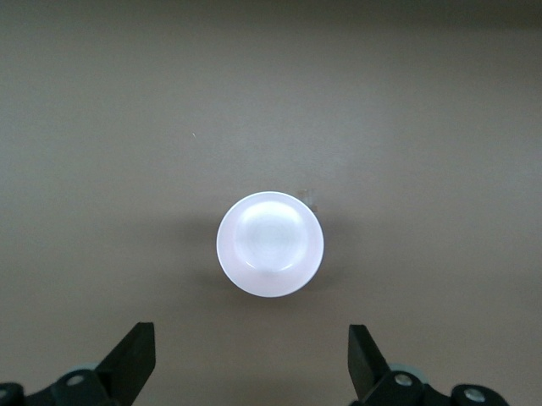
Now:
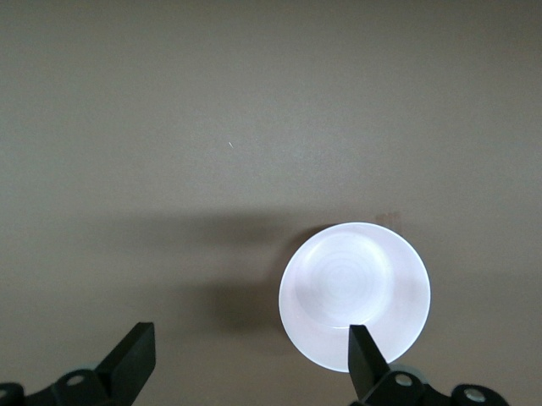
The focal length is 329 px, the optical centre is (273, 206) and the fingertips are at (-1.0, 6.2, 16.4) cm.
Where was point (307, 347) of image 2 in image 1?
[245, 284]
